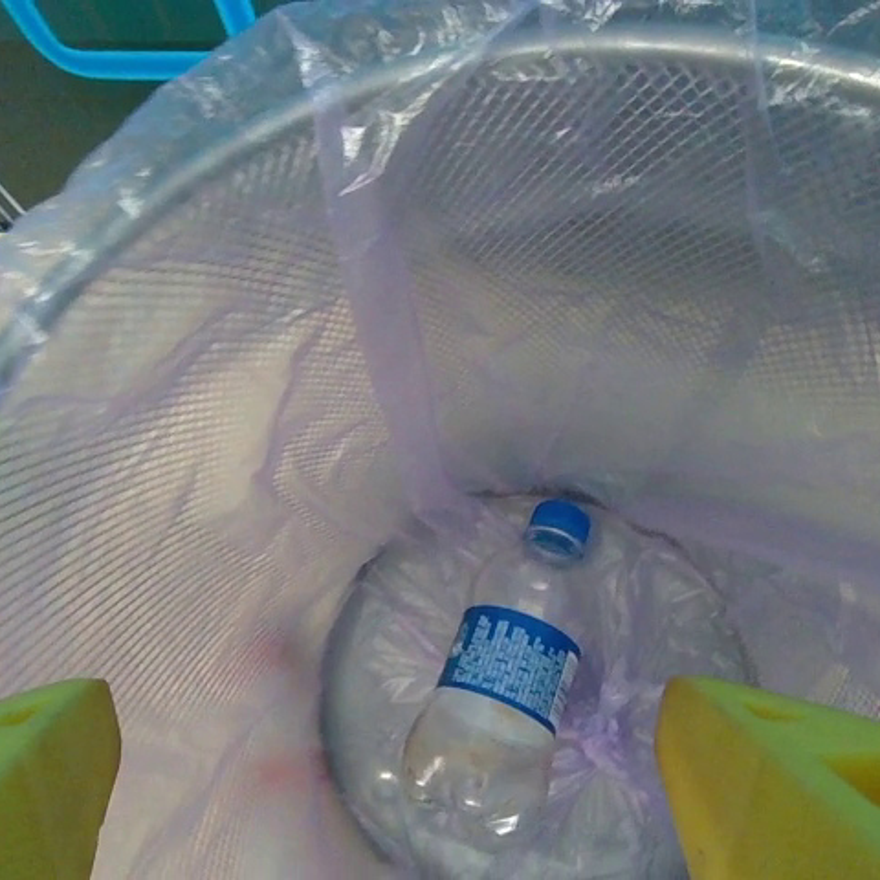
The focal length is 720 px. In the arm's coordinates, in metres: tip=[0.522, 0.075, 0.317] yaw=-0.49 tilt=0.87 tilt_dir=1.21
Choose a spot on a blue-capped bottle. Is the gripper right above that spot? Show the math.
Blue-capped bottle: at (475, 765)
Going straight down, the gripper lands at: (473, 738)
Offset right in the image: about 0.000 m
Offset up in the image: about -0.013 m
Image right, in the arm's axes = (cos(yaw), sin(yaw)) = (cos(-0.49), sin(-0.49)) = (0.882, -0.471)
Image up, in the arm's axes = (-sin(yaw), cos(yaw)) = (0.471, 0.882)
Move = offset right * image right + offset up * image up = 0.000 * (0.882, -0.471) + (-0.013) * (0.471, 0.882) = (-0.006, -0.011) m
New position = tip + move = (0.522, 0.075) + (-0.006, -0.011) = (0.516, 0.064) m
Length of the move = sqrt((-0.006)^2 + (-0.011)^2) = 0.013 m
Lined up (within 0.02 m)? 0.013 < 0.02, so yes
